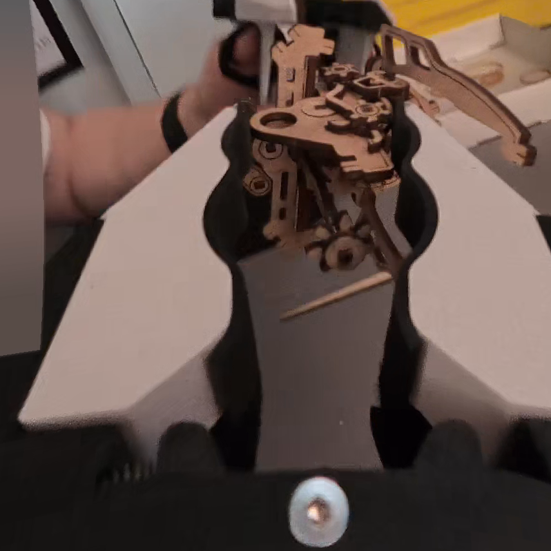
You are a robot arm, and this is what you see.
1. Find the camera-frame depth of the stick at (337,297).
The camera sees the stick at (337,297) at a depth of 0.312 metres.
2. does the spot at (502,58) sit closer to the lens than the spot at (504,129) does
no
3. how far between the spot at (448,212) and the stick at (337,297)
Measured point to point, the spot at (448,212) and the stick at (337,297) are 0.222 metres apart.
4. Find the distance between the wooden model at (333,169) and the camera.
The camera sees the wooden model at (333,169) at a depth of 0.134 metres.
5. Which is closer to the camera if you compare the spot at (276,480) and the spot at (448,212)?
Comparing the spot at (276,480) with the spot at (448,212), the nearer to the camera is the spot at (276,480).
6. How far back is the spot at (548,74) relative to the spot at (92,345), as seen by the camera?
The spot at (548,74) is farther from the camera than the spot at (92,345) by 0.339 metres.
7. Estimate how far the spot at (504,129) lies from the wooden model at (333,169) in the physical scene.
distance from the wooden model at (333,169) to the spot at (504,129) is roughly 0.053 metres
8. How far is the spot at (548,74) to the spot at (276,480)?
The Euclidean distance from the spot at (548,74) to the spot at (276,480) measures 0.479 metres.
